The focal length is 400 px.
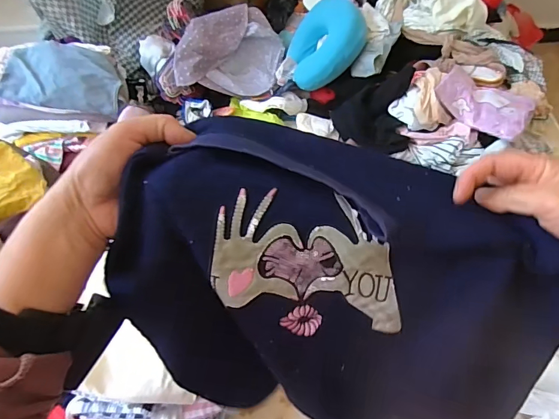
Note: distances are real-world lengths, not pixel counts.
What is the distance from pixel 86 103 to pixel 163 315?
88.0 cm

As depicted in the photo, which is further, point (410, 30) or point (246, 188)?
point (410, 30)

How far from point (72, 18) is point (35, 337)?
121.2cm

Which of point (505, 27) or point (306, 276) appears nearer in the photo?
point (306, 276)

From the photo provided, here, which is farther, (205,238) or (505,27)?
(505,27)

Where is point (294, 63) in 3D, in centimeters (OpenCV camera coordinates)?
(5.0, -46.4, 125.5)

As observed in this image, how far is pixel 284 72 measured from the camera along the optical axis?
4.115ft

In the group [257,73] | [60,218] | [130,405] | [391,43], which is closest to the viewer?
[60,218]

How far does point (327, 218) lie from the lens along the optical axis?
319mm

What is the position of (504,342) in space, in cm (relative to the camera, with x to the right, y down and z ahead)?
(20.4, 11.9, 35.5)

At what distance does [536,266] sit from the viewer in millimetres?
302

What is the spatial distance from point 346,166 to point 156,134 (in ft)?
0.495

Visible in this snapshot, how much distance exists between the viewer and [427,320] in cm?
34.8

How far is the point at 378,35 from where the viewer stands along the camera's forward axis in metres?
1.142

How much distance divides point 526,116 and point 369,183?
2.994 feet

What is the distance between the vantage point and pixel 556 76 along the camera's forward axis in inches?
79.31

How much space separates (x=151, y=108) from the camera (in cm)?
129.3

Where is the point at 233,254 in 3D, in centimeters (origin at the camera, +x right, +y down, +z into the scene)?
(-3.6, 3.5, 32.2)

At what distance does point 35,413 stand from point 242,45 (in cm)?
122.6

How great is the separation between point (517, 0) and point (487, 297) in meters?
2.516

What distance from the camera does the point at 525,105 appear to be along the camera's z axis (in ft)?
3.376

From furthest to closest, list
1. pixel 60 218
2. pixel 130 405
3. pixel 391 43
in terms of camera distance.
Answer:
pixel 391 43 → pixel 130 405 → pixel 60 218

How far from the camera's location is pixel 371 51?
113.2 centimetres
